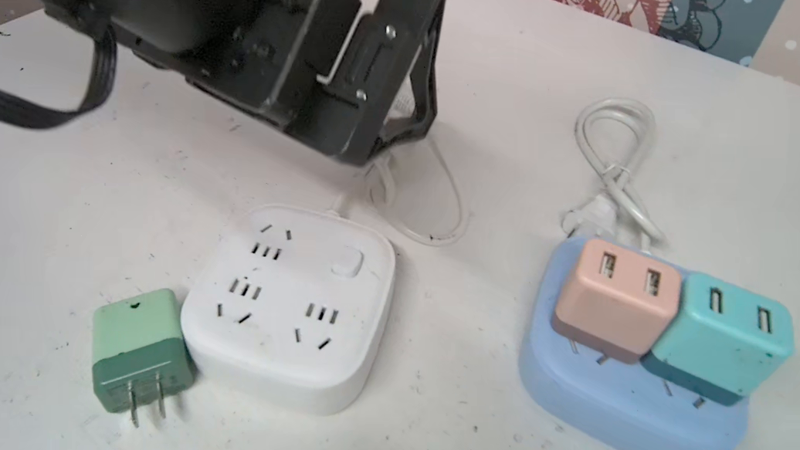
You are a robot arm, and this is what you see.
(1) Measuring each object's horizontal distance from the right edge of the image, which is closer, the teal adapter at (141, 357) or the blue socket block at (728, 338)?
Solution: the blue socket block
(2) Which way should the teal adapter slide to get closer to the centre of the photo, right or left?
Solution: right
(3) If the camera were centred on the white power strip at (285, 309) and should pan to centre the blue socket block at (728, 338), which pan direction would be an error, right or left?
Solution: left
